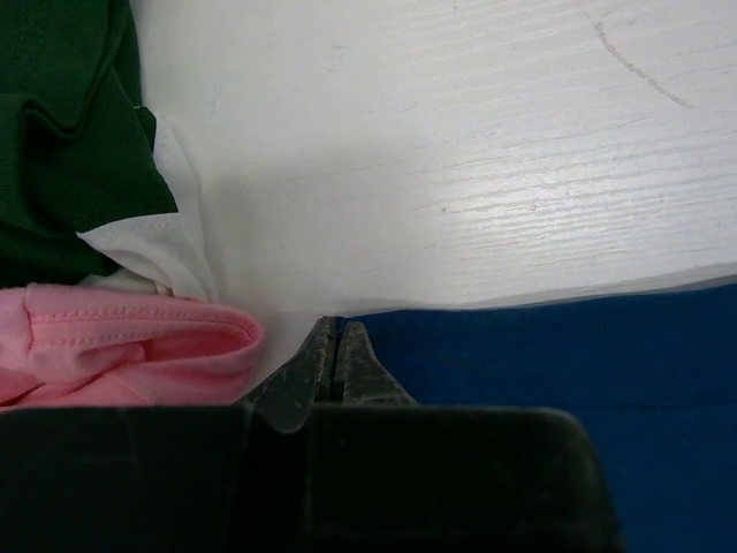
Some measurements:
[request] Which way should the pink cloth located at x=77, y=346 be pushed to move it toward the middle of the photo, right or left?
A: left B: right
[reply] B
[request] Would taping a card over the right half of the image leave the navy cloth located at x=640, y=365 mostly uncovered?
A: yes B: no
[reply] B
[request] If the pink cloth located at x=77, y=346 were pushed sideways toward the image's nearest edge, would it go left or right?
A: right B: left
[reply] B
